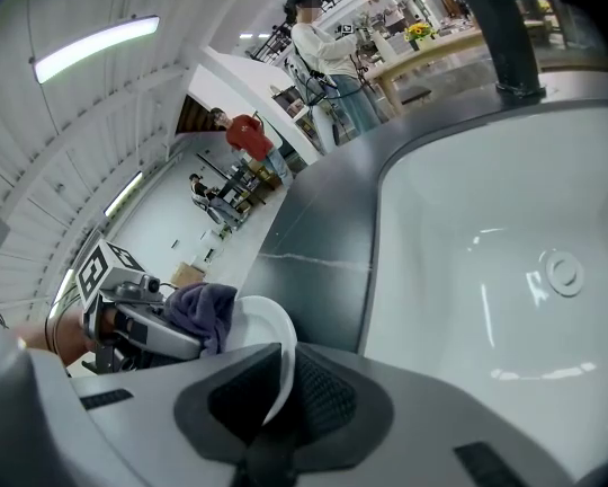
From the camera, how far is the point at <260, 292>?

20.5 cm

what depth is the point at <402, 311> at

9.8 cm

distance from the point at <410, 337> to the point at <436, 331>?

1.6 cm

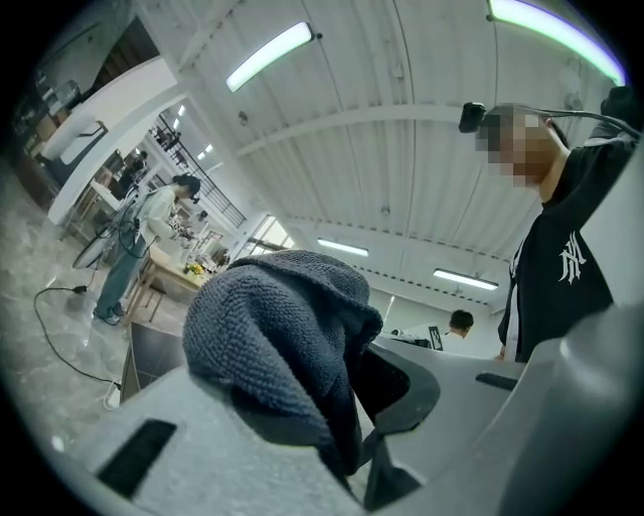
From the camera, how far is the point at <397, 125>?

118.4 cm

what depth is the point at <276, 184> at

294.8 cm

distance from the point at <397, 125> to the point at <305, 195>?

203.8 cm

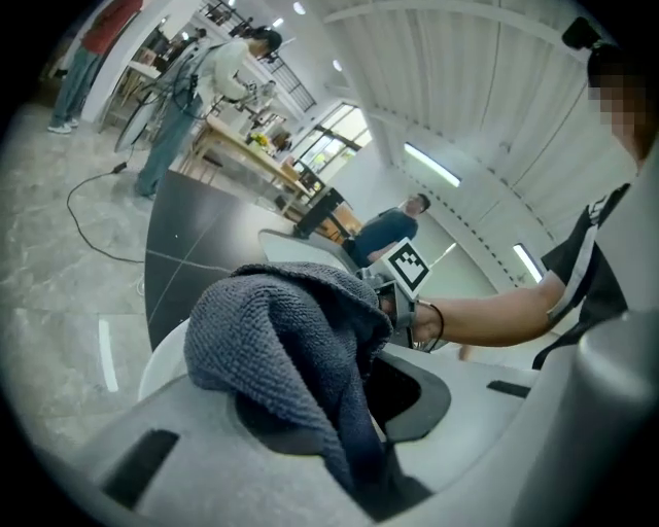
From the camera, how far is the point at <363, 194>?

444.4 cm

what depth is the point at <419, 148> at

250.0 cm

distance from the point at <414, 299> to the point at <423, 243>?

443.5 cm

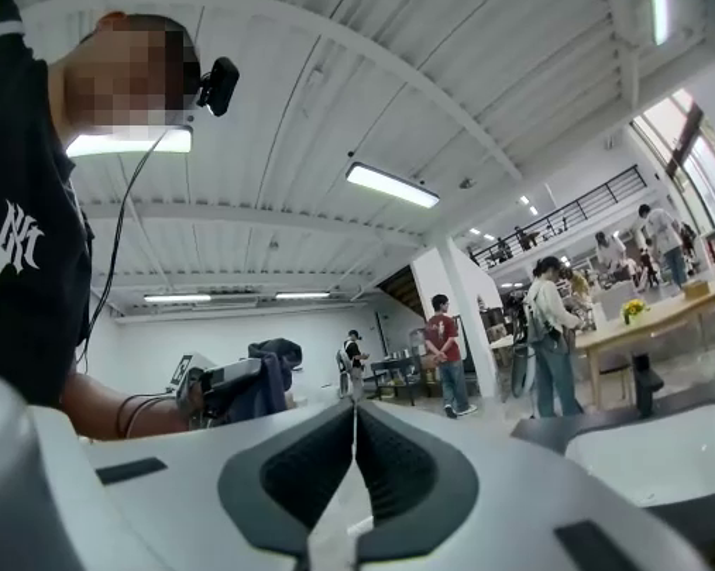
From the camera, how far is the point at <298, 172>?

199.8 cm

what depth is the point at <475, 337> at

294.7 cm

distance from the point at <460, 176> to the point at <298, 172>?

203.4 cm

